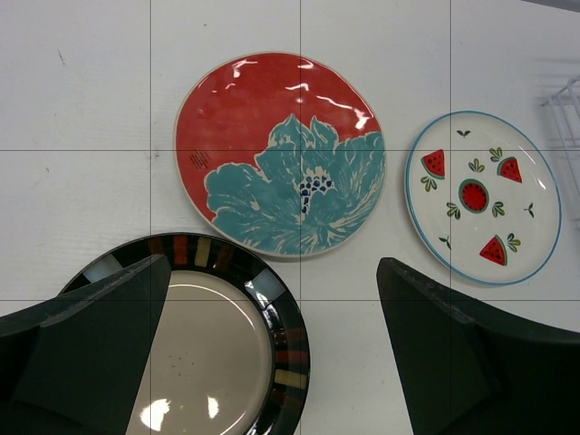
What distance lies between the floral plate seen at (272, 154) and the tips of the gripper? 9.0 in
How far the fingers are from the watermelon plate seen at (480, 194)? 14.0 in
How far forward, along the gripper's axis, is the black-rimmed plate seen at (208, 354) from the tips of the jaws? 1.0 in
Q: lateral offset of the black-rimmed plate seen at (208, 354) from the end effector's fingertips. Left: 2.5 in
